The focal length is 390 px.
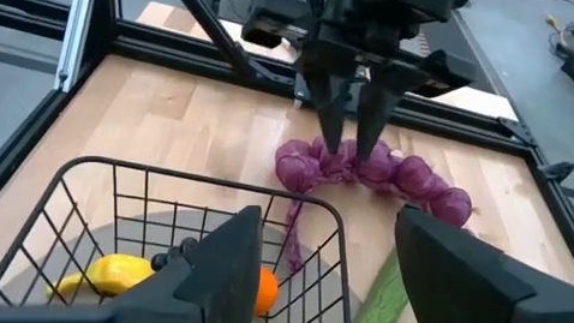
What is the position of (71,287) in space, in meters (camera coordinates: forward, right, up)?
(0.337, -0.185, -0.108)

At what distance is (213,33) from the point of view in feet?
1.828

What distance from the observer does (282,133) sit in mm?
564

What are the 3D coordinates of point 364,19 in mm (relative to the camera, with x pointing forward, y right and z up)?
(269, 54, 99)

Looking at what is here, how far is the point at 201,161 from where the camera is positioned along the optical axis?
493 millimetres

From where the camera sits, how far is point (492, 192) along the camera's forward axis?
588mm

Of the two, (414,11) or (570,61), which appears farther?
(570,61)

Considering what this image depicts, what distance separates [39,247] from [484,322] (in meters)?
0.411

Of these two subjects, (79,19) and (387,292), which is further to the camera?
(79,19)

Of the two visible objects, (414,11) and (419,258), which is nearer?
(419,258)

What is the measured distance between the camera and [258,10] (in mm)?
268

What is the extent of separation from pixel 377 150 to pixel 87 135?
0.355 m

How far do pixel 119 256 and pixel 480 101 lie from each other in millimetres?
695

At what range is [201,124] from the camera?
21.19 inches

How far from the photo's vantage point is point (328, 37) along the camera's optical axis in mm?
269

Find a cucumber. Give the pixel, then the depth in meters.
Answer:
(378, 299), 0.386 meters

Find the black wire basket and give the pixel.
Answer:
[153, 186]

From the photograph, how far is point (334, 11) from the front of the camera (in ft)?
0.886

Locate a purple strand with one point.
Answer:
(296,228)

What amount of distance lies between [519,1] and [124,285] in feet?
16.631
